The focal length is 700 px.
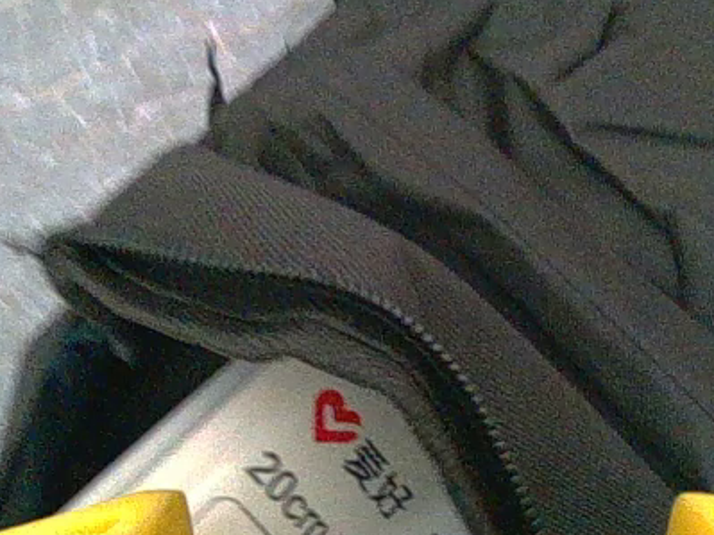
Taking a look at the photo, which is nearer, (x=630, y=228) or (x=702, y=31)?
(x=630, y=228)

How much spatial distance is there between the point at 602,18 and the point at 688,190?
78 millimetres

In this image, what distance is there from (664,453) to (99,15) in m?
0.37

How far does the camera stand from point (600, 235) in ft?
0.73

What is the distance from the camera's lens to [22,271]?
359mm

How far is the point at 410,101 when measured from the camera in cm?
24.2

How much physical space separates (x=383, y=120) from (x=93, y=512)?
0.18m

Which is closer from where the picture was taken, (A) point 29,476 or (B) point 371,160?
(A) point 29,476

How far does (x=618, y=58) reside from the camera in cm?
24.6

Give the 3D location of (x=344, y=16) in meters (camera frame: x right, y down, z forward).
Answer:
(-0.005, -0.100, 0.281)

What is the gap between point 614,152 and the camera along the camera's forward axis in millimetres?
231

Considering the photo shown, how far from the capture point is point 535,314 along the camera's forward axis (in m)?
0.22

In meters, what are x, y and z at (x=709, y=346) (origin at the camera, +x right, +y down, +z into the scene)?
(0.108, 0.024, 0.205)

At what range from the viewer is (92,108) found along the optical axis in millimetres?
388

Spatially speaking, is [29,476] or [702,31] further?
[702,31]

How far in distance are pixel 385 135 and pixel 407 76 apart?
2.5 centimetres

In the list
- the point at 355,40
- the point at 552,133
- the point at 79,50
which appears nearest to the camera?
the point at 552,133

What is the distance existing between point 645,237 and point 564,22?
0.304ft

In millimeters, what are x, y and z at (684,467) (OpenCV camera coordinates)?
(98, 60, 199)

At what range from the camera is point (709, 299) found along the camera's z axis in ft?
0.69

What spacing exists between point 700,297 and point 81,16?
1.194 ft

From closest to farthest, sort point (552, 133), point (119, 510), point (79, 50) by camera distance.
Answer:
point (119, 510)
point (552, 133)
point (79, 50)

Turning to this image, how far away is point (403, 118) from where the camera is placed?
24.1 centimetres
